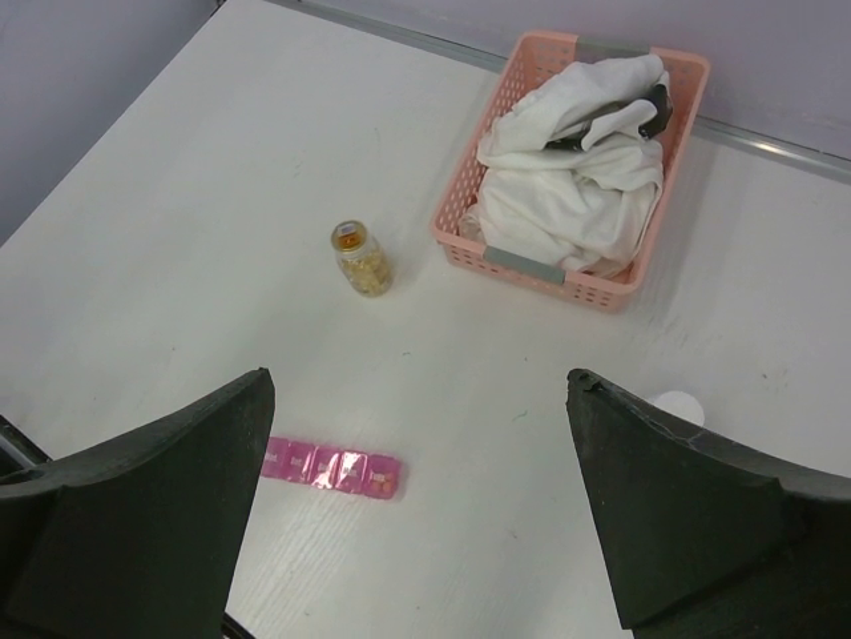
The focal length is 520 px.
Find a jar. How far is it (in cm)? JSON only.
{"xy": [362, 260], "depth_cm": 52.5}
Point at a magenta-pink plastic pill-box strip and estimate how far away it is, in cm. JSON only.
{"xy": [297, 462], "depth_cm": 51.0}
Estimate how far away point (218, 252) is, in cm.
65.1
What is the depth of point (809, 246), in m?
0.529
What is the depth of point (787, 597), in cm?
6.4
